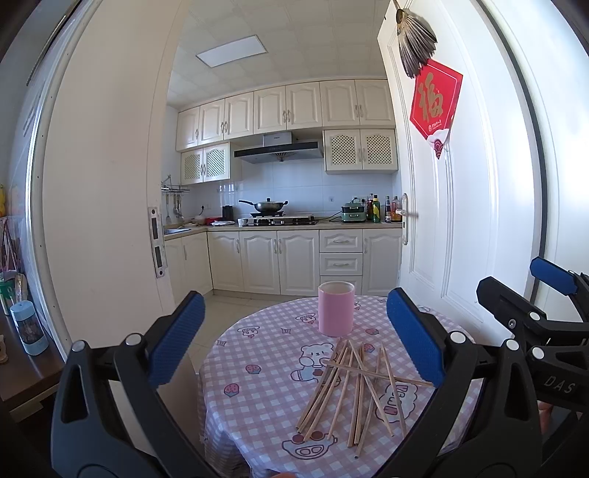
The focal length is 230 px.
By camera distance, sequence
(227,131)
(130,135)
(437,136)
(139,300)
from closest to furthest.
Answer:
(130,135)
(139,300)
(437,136)
(227,131)

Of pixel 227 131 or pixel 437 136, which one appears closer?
pixel 437 136

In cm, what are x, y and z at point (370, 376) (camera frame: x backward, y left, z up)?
(-30.7, -12.4, -25.2)

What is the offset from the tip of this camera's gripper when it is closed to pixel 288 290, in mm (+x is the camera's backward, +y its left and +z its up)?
(-2087, 78, -607)

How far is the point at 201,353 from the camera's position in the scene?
1.299 m

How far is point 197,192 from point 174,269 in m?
1.440

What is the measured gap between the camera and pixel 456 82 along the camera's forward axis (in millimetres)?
451

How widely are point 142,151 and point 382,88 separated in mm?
2356

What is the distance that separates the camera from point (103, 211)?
0.254 meters

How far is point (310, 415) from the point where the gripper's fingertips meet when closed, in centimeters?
25.3

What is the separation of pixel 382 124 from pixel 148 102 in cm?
214.7

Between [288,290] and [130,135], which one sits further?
[288,290]

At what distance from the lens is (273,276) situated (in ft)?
7.318

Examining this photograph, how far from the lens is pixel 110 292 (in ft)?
0.845

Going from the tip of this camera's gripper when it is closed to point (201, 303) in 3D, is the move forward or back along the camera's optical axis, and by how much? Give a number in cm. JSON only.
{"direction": "back", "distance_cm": 2.6}

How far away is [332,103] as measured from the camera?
205.0 centimetres

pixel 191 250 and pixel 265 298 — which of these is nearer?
pixel 191 250

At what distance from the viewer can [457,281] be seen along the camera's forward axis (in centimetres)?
58.4

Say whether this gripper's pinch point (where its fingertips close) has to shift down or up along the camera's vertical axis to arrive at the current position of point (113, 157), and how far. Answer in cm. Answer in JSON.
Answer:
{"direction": "up", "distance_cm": 14.7}

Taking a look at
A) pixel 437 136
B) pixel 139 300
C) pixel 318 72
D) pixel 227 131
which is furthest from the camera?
pixel 227 131

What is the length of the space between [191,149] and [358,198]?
2.113m

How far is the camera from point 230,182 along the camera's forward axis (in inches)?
108.09

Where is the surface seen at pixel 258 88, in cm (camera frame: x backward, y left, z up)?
(-218.3, 42.4, 154.9)

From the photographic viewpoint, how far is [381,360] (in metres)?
0.352

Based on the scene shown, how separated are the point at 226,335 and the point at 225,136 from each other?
234.8 centimetres

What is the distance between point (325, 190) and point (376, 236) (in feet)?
2.823

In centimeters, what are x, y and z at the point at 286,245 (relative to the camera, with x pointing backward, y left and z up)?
(-215.8, 9.5, -17.5)
